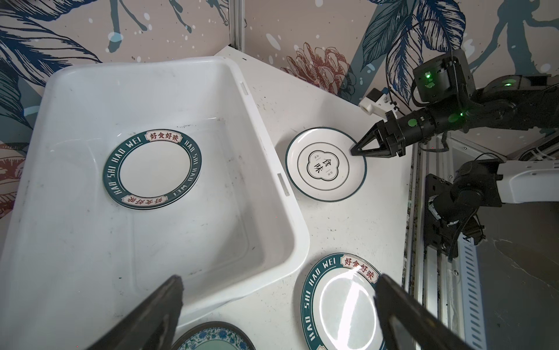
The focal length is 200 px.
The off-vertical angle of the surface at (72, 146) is 0 deg.
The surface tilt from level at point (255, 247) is 4 deg.
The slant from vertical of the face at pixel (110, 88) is 8 deg.
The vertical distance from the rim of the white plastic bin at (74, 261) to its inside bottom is 14.3 cm.
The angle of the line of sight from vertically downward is 32 deg.
